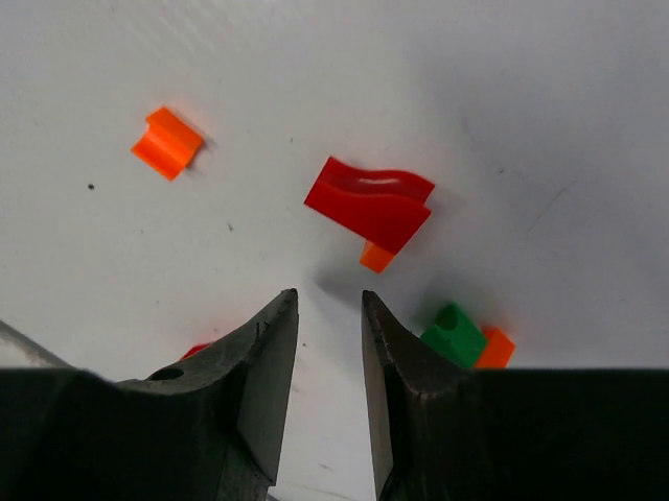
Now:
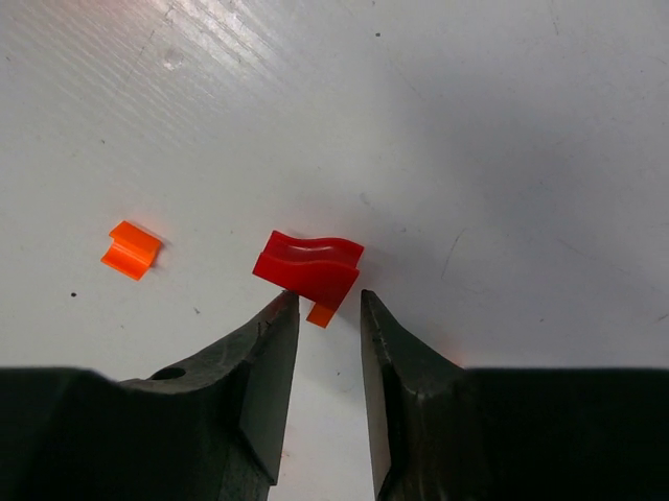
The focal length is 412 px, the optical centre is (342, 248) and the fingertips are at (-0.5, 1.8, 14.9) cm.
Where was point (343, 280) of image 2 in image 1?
[409, 219]
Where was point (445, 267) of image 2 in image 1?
[535, 223]
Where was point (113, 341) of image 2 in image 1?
[130, 247]
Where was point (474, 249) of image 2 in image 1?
[576, 207]
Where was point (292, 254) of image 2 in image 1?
[349, 185]
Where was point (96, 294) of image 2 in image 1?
[118, 190]
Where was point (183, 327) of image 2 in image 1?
[211, 243]
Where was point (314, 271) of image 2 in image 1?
[375, 207]
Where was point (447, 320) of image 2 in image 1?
[515, 284]
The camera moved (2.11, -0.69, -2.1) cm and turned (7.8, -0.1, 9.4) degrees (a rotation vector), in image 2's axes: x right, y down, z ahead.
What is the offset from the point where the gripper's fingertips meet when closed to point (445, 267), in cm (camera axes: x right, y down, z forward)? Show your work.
In image 1: (535, 223)
Lens distortion: small
Corrected for the turn = (535, 223) rotated by (-7.8, 0.1, -9.4) degrees = (533, 248)
Shift in x = 533 - 445 = 88 px
Pixels from centre = 533 - 342 = 191 px
Depth = (focal length · move right - pixels from centre · move ahead) / shift = (412 · 2.11 - 191 · (-2.1)) / 88 = (869.32 - (-401.1)) / 88 = 1270.42 / 88 = 14.4 cm
Right of the camera = (x - centre x) · depth / focal length = (445 - 342) · 14.4 / 412 = 3.6 cm
Down from the camera = (y - centre y) · depth / focal length = (267 - 248) · 14.4 / 412 = 0.7 cm
Offset = (right, down, depth) - fingertips = (3.6, 0.7, 14.4) - (-0.5, 1.8, 14.9) = (4.1, -1.1, -0.5) cm
Between the fingers? maybe
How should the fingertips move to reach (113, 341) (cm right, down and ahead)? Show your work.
In image 1: (130, 247)
Lens distortion: small
Corrected for the turn = (130, 247) rotated by (-7.8, 0.1, -9.4) degrees = (135, 338)
Shift in x = 135 - 113 = 22 px
Pixels from centre = 135 - 342 = -207 px
Depth = (focal length · move right - pixels from centre · move ahead) / shift = (412 · 2.11 - (-207) · (-2.1)) / 22 = (869.32 - 434.7) / 22 = 434.62 / 22 = 19.8 cm
Right of the camera ≈ -11.2 cm
Down from the camera ≈ 4.5 cm
Offset = (right, down, depth) - fingertips = (-11.2, 4.5, 19.8) - (-0.5, 1.8, 14.9) = (-10.7, 2.7, 4.9) cm
Between the fingers? no
